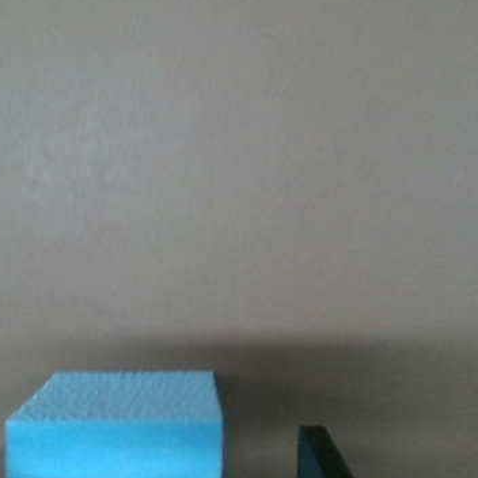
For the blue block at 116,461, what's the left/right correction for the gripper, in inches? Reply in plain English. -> About 0.2 inches left.
